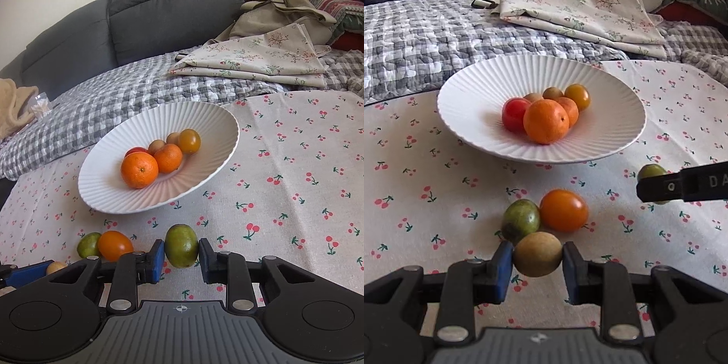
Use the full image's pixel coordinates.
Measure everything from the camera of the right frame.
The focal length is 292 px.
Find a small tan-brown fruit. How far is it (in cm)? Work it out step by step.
Location: (537, 254)
Endpoints: (537, 231), (537, 277)
Span in pixels = 277 − 231 = 46 px
True span ≈ 2.3 cm
Distance = focal length × true span ÷ span in pixels = 292 × 2.3 ÷ 46 = 14.6 cm
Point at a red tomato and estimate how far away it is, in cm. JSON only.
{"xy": [514, 113], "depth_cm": 27.8}
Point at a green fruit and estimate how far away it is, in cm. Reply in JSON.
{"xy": [520, 219], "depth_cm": 20.0}
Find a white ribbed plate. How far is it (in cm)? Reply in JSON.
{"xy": [471, 112], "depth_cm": 28.6}
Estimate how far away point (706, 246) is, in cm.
21.3
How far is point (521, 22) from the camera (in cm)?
41.3
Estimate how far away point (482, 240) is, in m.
0.210
